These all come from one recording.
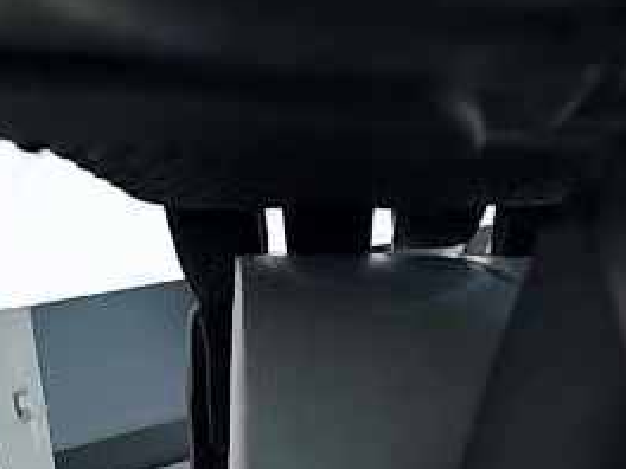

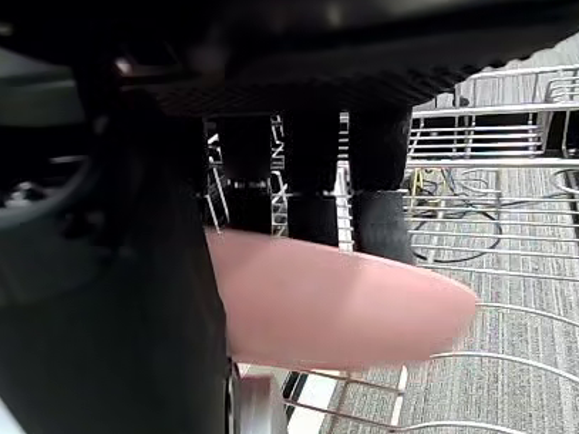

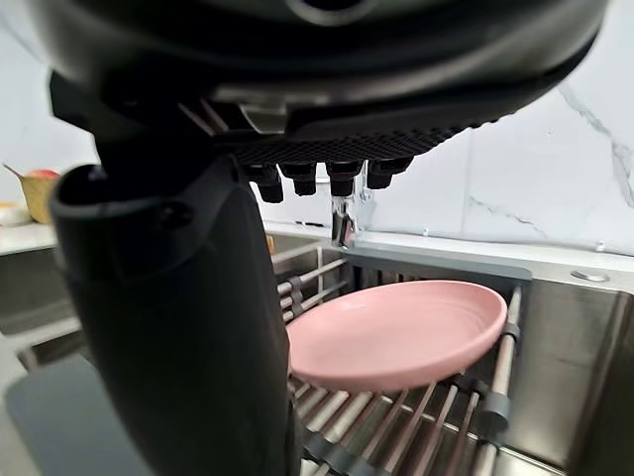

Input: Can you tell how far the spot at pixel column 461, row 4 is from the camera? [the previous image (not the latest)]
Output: 5.4 centimetres.
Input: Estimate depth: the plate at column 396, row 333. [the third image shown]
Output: 27.4 centimetres.
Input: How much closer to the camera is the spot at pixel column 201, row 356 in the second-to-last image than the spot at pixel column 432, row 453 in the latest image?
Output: 14.8 centimetres.
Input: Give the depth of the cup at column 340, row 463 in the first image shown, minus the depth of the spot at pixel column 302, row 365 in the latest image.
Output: -15.8 centimetres.
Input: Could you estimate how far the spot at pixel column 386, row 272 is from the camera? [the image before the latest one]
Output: 9.1 centimetres.
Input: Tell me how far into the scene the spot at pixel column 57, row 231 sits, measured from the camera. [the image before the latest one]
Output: 4.6 centimetres.
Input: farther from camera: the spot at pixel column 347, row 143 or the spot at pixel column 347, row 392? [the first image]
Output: The spot at pixel column 347, row 392.
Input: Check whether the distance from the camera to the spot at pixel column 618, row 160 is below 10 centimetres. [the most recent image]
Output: No.
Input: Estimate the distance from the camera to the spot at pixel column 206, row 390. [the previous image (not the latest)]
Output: 6.7 centimetres.
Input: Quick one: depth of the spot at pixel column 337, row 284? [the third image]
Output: 39.6 centimetres.
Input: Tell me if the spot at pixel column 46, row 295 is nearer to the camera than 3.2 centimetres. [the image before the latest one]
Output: No.
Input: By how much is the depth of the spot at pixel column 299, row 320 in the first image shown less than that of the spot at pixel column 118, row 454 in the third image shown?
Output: 2.9 centimetres.
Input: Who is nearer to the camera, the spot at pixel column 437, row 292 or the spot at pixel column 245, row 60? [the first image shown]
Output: The spot at pixel column 245, row 60.
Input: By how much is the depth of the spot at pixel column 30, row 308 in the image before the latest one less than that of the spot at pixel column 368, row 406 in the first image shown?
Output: 3.4 centimetres.
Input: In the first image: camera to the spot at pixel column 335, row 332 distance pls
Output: 8.5 centimetres.
